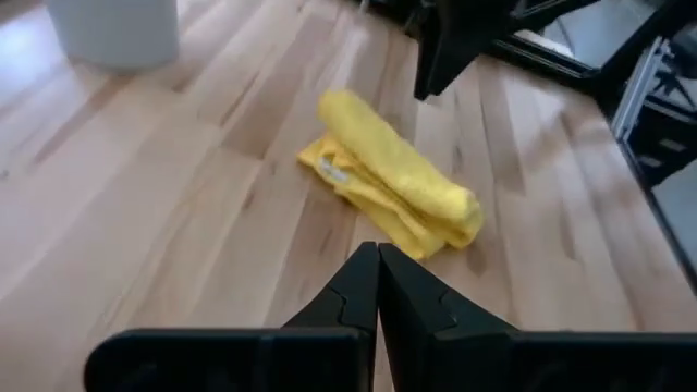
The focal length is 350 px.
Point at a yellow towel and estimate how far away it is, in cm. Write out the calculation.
Position in the image: (425, 210)
Edge pixels: (327, 128), (464, 245)
Size in pixels = √((464 - 327)² + (245 - 128)²) = 180 px
Actual size ≈ 15.7 cm
Distance = focal length × actual size / size in pixels = 350 × 15.7 / 180 = 30.5 cm
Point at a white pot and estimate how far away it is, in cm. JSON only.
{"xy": [117, 33], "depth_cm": 28.9}
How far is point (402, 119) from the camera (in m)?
0.398
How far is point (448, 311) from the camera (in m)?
0.064
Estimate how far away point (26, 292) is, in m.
0.196
